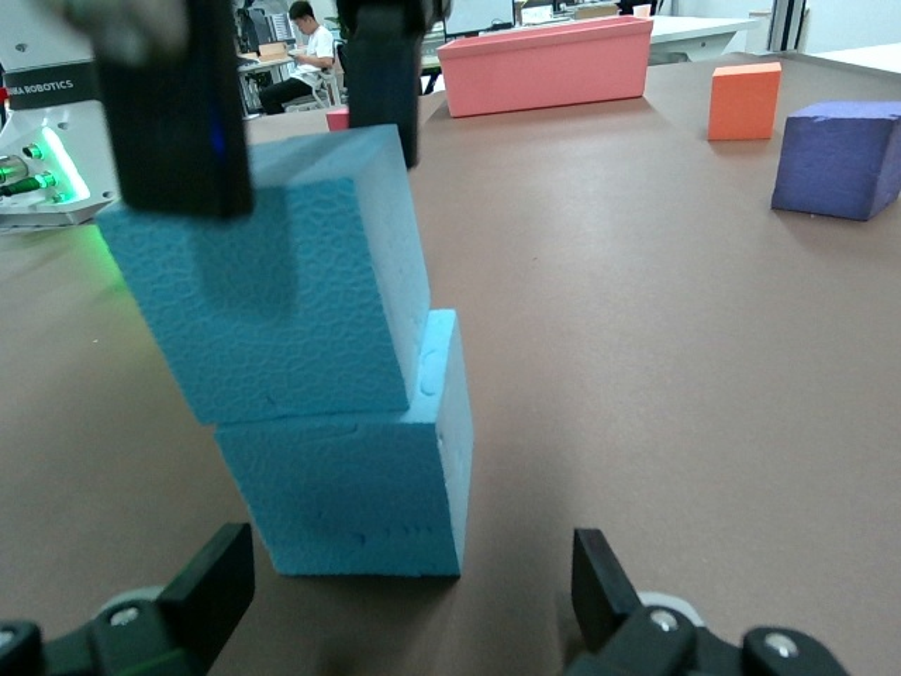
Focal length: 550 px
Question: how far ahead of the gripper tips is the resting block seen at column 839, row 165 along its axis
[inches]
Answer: 7.7 in.

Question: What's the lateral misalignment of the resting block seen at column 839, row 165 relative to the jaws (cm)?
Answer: 25.8 cm right.

